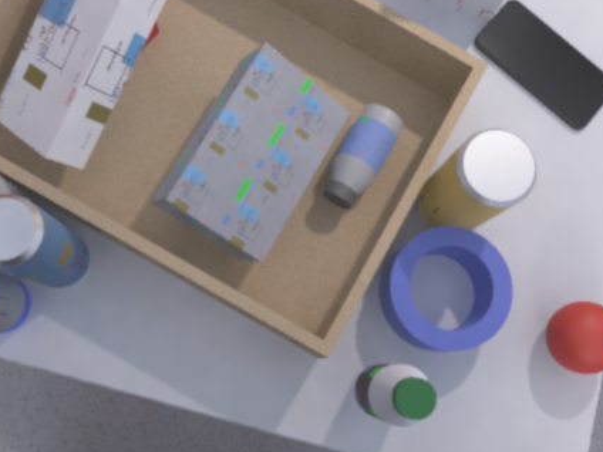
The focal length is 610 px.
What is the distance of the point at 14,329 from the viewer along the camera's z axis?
54.1cm

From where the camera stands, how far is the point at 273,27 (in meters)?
0.624

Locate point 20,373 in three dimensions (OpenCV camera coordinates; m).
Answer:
(-0.623, 0.327, 1.329)

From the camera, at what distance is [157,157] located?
0.585m

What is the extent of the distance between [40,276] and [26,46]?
0.206m

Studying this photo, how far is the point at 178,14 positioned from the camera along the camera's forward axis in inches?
24.34

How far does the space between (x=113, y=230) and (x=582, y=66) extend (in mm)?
497

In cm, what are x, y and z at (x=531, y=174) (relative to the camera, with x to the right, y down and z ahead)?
(18.3, -4.1, 48.3)

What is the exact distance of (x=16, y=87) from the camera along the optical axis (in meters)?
0.536

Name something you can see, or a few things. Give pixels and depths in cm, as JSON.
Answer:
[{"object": "box", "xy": [81, 50], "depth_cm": 50.2}]

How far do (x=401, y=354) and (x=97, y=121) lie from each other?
0.344 metres

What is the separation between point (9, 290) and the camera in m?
0.501

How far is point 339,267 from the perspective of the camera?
22.65 inches

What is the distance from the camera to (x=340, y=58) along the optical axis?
2.042 feet
